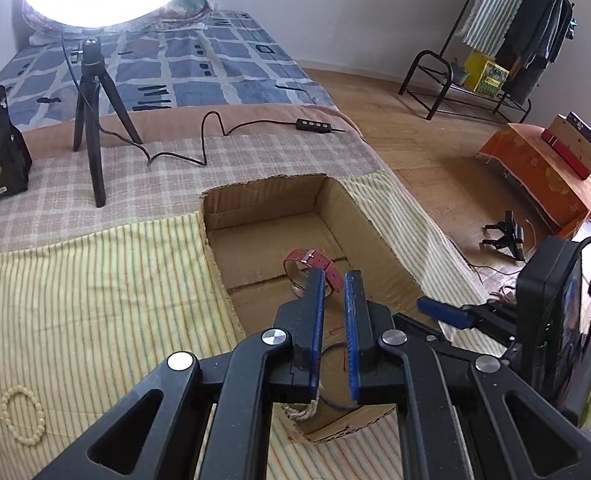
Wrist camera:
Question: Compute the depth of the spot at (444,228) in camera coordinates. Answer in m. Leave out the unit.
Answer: 0.982

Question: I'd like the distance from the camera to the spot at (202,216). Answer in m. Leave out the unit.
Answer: 0.276

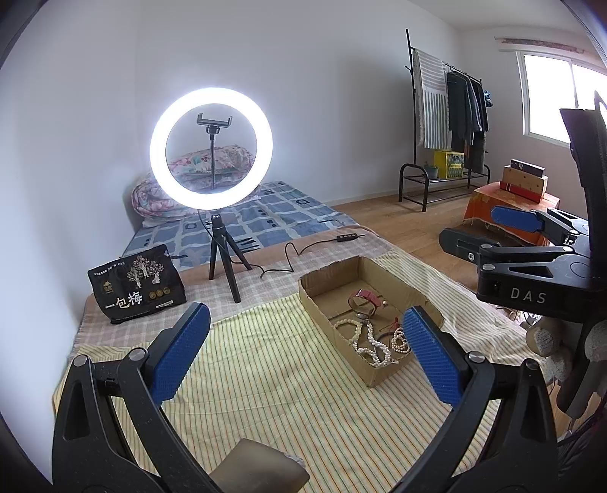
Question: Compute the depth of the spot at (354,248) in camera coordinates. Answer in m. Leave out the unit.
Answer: 0.686

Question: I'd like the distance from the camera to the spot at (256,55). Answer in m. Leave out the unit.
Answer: 1.318

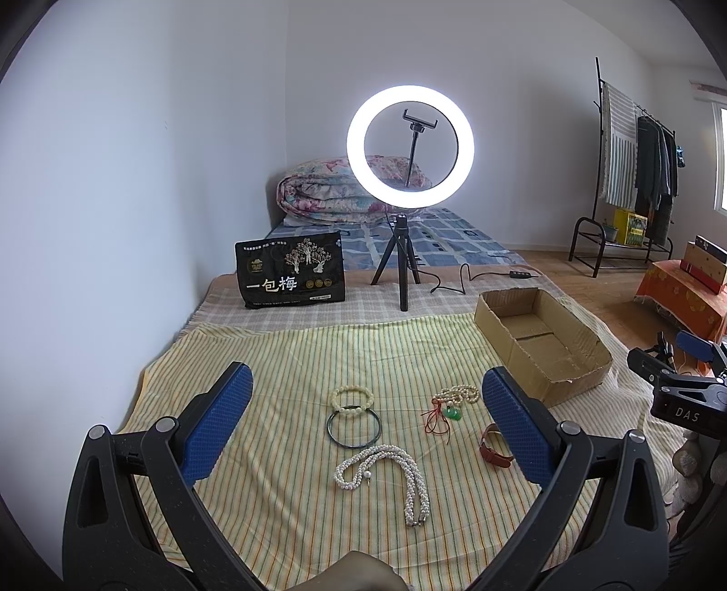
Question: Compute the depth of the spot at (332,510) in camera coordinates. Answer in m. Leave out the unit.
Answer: 0.222

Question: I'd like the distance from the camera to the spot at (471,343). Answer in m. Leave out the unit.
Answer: 0.472

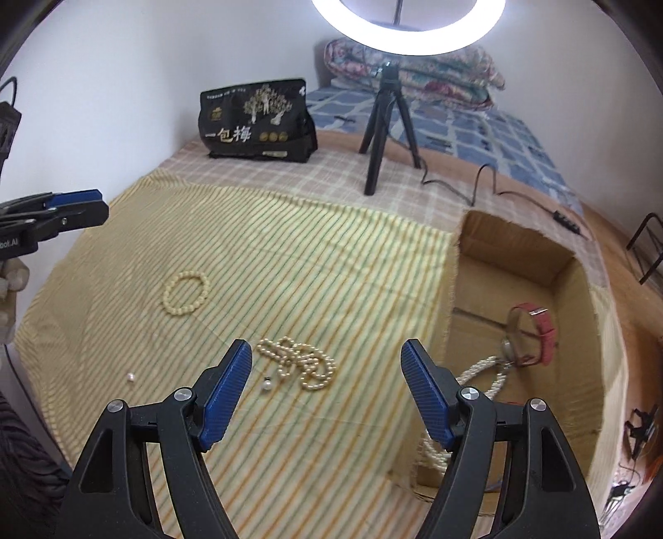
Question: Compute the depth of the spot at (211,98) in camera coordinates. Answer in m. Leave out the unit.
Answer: 0.367

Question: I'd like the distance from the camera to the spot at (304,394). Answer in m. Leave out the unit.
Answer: 0.187

